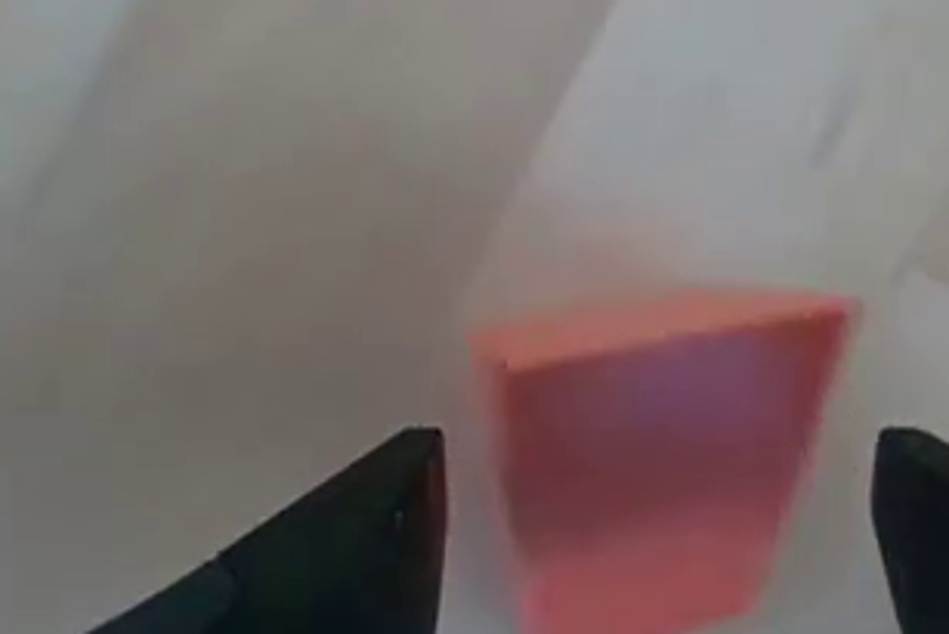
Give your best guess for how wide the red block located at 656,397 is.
~1.5 inches
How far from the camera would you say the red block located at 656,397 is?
~4.3 inches
